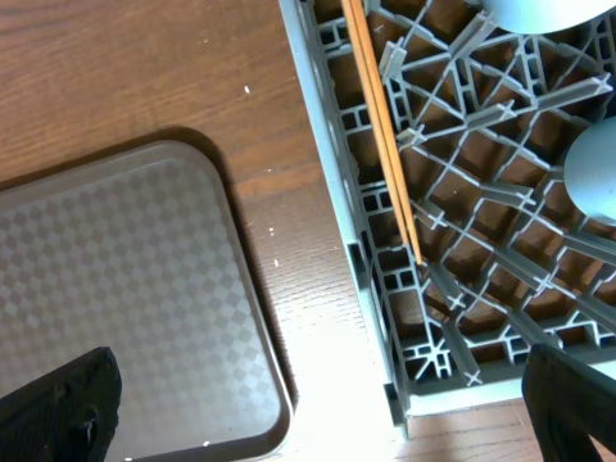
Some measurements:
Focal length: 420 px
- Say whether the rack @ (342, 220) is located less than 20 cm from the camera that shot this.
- no
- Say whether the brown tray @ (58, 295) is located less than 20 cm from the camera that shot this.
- no
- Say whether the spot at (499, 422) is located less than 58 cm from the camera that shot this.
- yes
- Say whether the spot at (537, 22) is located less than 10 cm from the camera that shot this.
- no
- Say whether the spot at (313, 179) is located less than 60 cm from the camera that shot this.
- yes
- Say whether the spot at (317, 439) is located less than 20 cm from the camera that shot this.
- no
